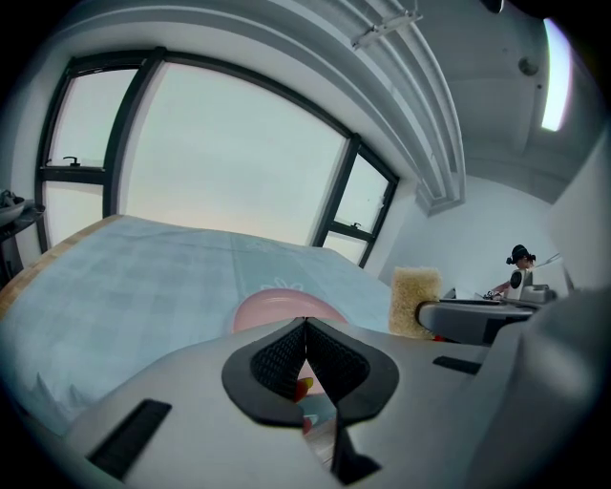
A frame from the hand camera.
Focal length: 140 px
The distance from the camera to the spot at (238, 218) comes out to 101.3 cm.
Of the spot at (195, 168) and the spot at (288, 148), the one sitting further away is the spot at (288, 148).
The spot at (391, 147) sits 107.3 cm from the camera.
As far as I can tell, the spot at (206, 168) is 77.2 cm from the camera.
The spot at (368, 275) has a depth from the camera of 81.7 cm.
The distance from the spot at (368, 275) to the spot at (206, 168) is 124.1 cm.
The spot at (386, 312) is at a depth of 46.3 cm.
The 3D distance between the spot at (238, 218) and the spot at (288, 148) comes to 66.0 cm.
